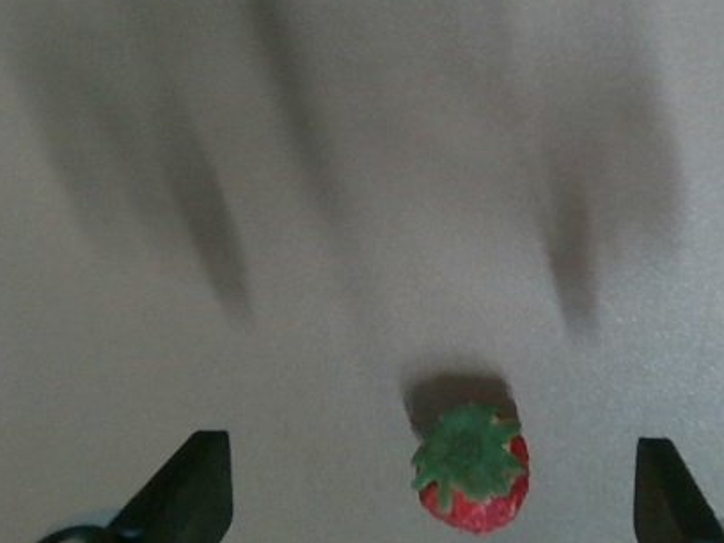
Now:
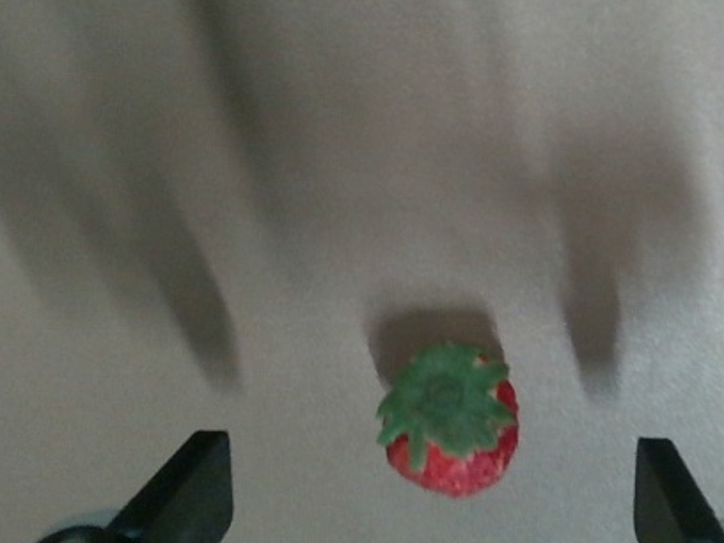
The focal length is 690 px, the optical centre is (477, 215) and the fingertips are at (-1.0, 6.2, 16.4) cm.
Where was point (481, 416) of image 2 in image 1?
[497, 467]
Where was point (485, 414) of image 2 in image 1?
[500, 465]
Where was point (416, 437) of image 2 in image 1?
[443, 484]
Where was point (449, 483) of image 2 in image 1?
[471, 522]
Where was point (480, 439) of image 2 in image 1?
[496, 486]
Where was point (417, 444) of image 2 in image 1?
[445, 489]
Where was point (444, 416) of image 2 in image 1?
[466, 466]
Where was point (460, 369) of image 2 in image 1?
[479, 427]
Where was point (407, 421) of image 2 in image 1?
[436, 471]
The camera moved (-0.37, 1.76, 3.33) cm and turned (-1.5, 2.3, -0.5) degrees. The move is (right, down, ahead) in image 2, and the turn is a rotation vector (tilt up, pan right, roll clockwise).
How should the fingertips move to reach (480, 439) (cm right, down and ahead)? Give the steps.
Match in image 1: (496, 486)
Lens distortion: small
Without the rotation = (496, 486) rotated by (1.5, -2.3, 0.5) degrees = (466, 465)
Disparity in y = 465 - 439 = 26 px
Pixels from centre = 465 - 215 = 250 px
Depth = (focal length · move down - pixels from centre · move ahead) / disparity = (690 · 1.76 - 250 · 3.33) / 26 = (1214.4 - 832.5) / 26 = 381.9 / 26 = 14.7 cm
Right of the camera = (x - centre x) · depth / focal length = (480 - 477) · 14.7 / 690 = 0.1 cm
Down from the camera = (y - centre y) · depth / focal length = (439 - 215) · 14.7 / 690 = 4.8 cm
Offset = (right, down, depth) - fingertips = (0.1, 4.8, 14.7) - (-1.0, 6.2, 16.4) = (1.1, -1.4, -1.7) cm
Between the fingers? maybe
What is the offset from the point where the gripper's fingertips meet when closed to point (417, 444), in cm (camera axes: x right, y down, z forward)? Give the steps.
Match in image 1: (445, 489)
Lens distortion: small
Without the rotation = (445, 489) rotated by (1.5, -2.3, 0.5) degrees = (415, 469)
Disparity in y = 469 - 444 = 25 px
Pixels from centre = 469 - 215 = 254 px
Depth = (focal length · move down - pixels from centre · move ahead) / disparity = (690 · 1.76 - 254 · 3.33) / 25 = (1214.4 - 845.82) / 25 = 368.58 / 25 = 14.7 cm
Right of the camera = (x - centre x) · depth / focal length = (417 - 477) · 14.7 / 690 = -1.3 cm
Down from the camera = (y - centre y) · depth / focal length = (444 - 215) · 14.7 / 690 = 4.9 cm
Offset = (right, down, depth) - fingertips = (-1.3, 4.9, 14.7) - (-1.0, 6.2, 16.4) = (-0.3, -1.3, -1.7) cm
Between the fingers? maybe
